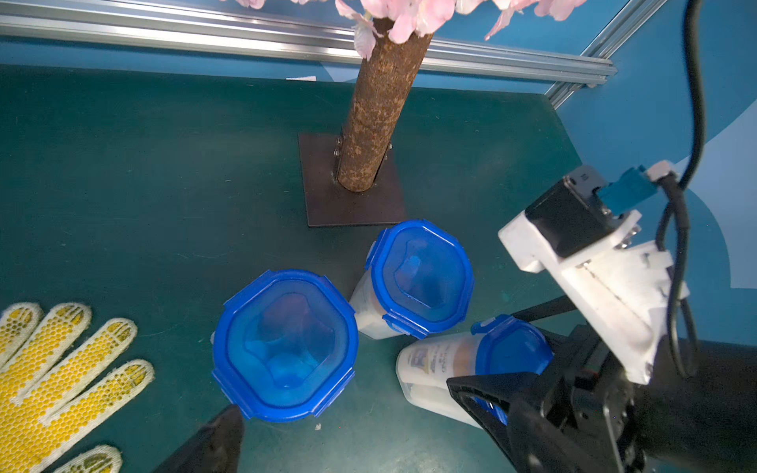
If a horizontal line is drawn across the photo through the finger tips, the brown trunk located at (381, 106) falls above it.
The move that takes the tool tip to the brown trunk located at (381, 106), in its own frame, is 0.01 meters to the right, 0.09 meters up and 0.22 meters forward.
